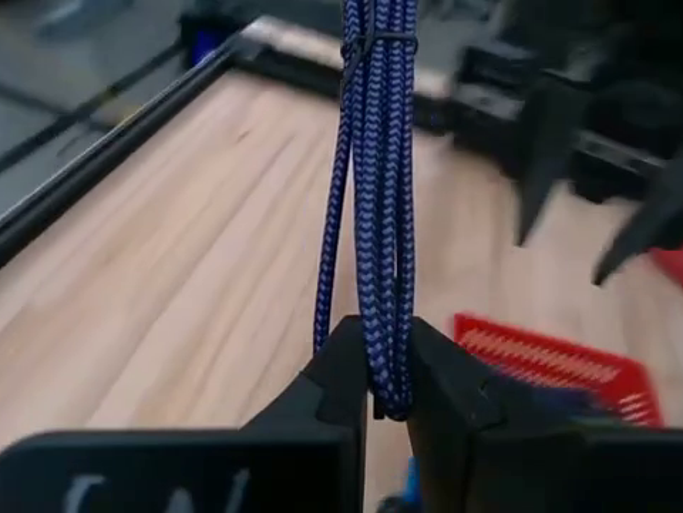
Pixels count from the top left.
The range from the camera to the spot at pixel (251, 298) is 38 centimetres.
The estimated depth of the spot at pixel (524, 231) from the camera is 19 centimetres.
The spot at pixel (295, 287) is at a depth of 40 centimetres.
